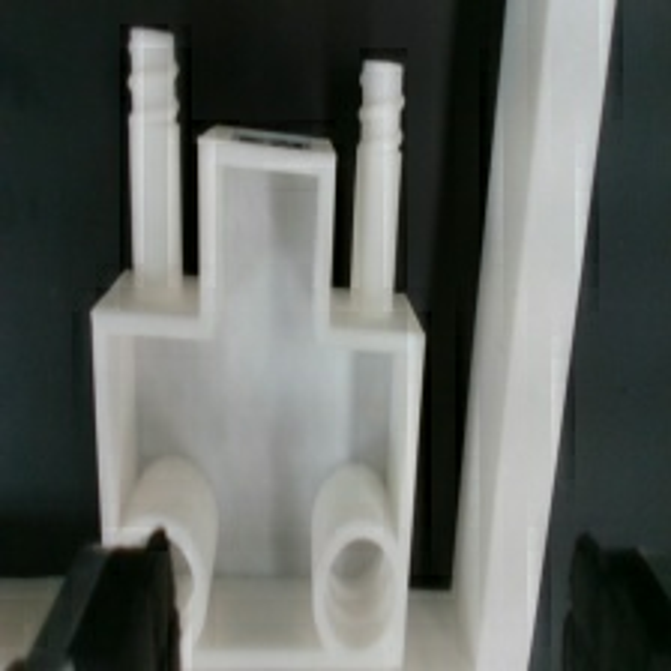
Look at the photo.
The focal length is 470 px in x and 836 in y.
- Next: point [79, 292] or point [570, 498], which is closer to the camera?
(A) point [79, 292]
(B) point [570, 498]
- A
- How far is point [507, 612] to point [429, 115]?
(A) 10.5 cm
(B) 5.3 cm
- A
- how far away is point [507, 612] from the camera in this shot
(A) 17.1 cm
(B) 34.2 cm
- A
